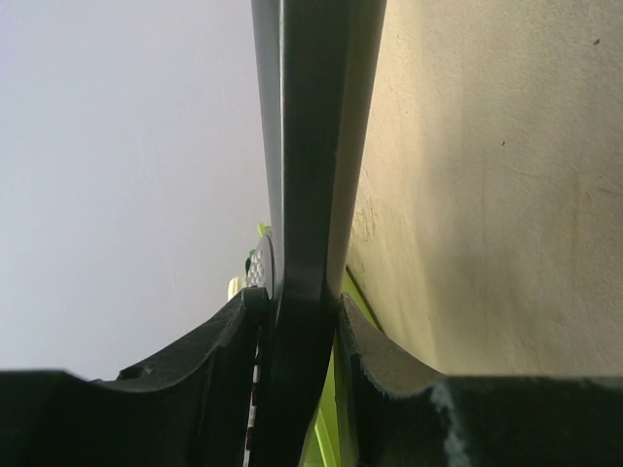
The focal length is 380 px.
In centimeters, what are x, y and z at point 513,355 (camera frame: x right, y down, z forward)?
(8.2, 5.0, 15.8)

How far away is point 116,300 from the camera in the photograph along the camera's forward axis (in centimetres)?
62.0

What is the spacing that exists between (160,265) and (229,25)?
417 mm

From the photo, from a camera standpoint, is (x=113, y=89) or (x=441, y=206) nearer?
(x=441, y=206)

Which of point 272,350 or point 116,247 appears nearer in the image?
point 272,350

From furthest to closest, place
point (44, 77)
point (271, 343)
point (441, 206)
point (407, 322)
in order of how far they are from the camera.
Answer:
1. point (44, 77)
2. point (407, 322)
3. point (441, 206)
4. point (271, 343)

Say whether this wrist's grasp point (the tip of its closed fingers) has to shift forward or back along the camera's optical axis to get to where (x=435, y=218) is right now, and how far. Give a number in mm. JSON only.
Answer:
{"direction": "forward", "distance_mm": 51}

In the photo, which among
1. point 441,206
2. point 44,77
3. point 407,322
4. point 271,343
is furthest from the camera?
point 44,77

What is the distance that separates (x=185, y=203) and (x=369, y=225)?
1.386 feet

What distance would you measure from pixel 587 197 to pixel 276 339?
0.098 metres

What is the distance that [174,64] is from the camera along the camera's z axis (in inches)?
24.30

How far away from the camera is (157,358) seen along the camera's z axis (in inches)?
3.15

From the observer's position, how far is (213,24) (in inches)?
24.62

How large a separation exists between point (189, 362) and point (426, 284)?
17.3cm

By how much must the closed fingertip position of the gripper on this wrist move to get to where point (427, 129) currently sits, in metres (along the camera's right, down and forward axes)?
(0.063, -0.077, 0.039)

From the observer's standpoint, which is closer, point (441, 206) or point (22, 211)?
point (441, 206)

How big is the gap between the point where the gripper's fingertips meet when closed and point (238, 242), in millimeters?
522

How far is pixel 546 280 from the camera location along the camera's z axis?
131mm

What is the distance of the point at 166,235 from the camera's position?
0.630 metres

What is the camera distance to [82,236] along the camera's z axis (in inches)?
23.77

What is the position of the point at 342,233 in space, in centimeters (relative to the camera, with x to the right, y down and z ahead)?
(0.6, -0.1, 8.8)

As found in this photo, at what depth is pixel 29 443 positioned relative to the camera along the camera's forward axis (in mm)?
30

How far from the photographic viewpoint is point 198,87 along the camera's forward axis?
62.6 cm

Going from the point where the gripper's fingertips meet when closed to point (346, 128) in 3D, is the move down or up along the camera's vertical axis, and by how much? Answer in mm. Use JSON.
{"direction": "up", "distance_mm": 44}

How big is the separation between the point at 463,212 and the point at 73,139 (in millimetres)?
634

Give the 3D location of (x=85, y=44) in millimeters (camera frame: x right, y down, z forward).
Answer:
(-366, -302, 589)

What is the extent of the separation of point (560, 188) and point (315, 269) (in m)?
0.084
